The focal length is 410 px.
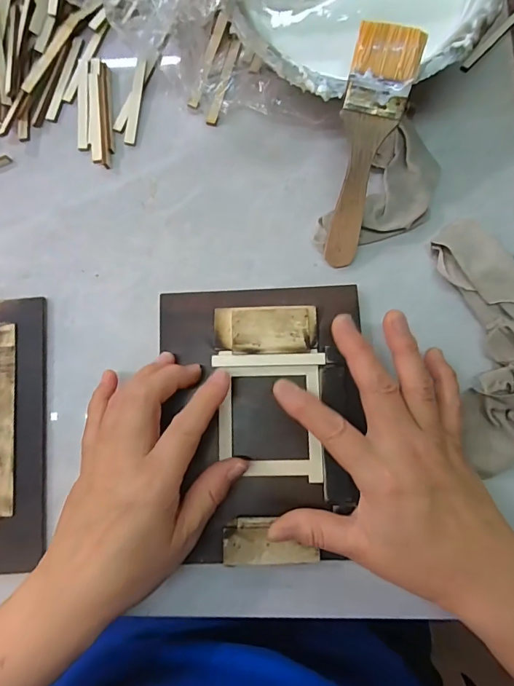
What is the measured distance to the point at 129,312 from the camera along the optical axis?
315 millimetres

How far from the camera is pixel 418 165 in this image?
31.2cm

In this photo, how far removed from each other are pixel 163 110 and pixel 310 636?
1.479 ft

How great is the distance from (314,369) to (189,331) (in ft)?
0.31

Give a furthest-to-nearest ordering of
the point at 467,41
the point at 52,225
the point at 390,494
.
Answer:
the point at 52,225 → the point at 467,41 → the point at 390,494

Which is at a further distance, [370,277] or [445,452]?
[370,277]

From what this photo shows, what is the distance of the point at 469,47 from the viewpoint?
268 millimetres

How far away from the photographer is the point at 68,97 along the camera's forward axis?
1.145 ft

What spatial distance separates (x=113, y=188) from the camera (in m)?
0.34

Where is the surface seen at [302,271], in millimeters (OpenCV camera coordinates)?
(35, -55, 319)

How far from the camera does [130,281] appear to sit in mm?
321

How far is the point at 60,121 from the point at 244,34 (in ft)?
0.57

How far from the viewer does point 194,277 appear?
0.32 m

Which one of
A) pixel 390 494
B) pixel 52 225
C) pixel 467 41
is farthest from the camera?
pixel 52 225

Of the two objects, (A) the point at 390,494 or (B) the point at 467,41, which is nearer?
(A) the point at 390,494

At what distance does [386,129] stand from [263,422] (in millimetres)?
217

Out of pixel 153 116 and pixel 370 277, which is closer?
pixel 370 277

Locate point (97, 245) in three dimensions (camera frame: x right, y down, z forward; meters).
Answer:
(-0.127, -0.078, 0.330)

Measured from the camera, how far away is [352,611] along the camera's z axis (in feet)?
0.90

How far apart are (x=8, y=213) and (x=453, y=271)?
35.0cm

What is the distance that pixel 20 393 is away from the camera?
1.005 ft

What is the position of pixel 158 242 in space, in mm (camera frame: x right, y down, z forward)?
(-78, -80, 328)

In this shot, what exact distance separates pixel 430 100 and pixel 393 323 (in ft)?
0.67
